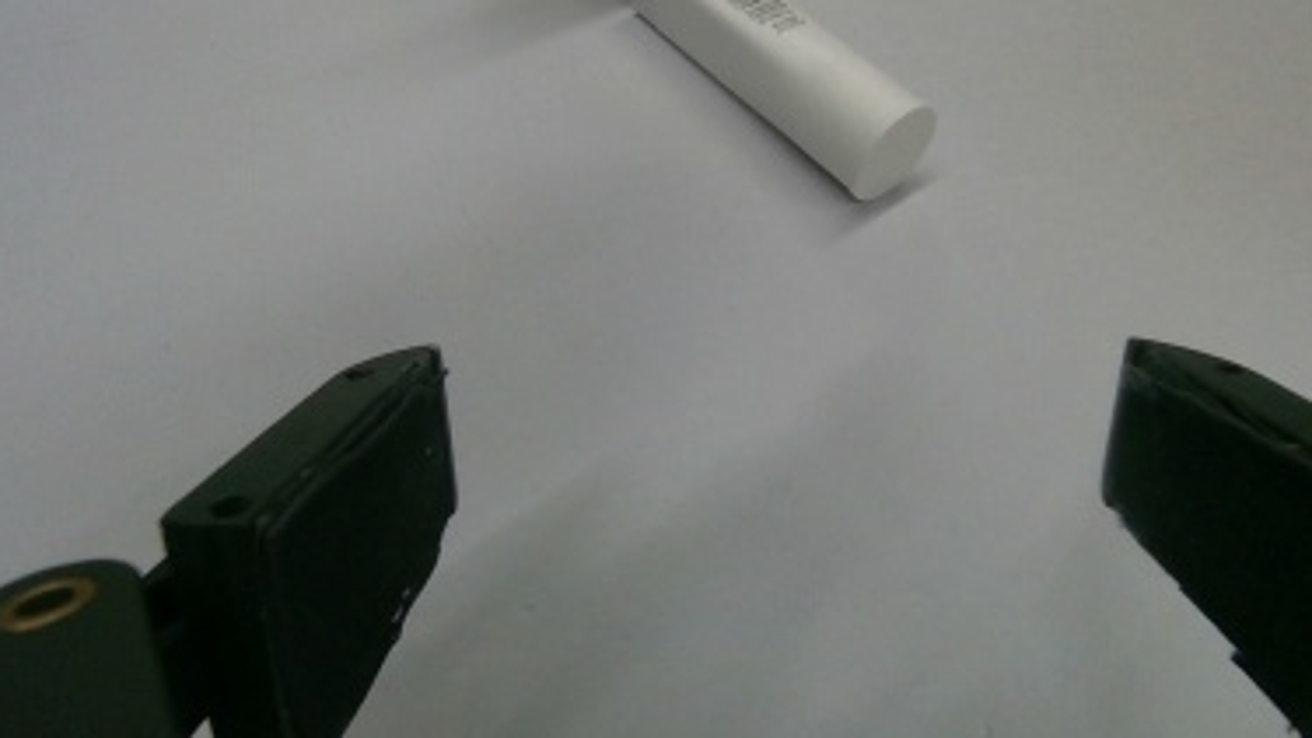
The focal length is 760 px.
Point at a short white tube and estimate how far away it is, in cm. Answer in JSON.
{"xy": [781, 57], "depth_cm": 16.9}
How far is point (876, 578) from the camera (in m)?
0.124
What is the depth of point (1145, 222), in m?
0.178
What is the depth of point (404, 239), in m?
0.155
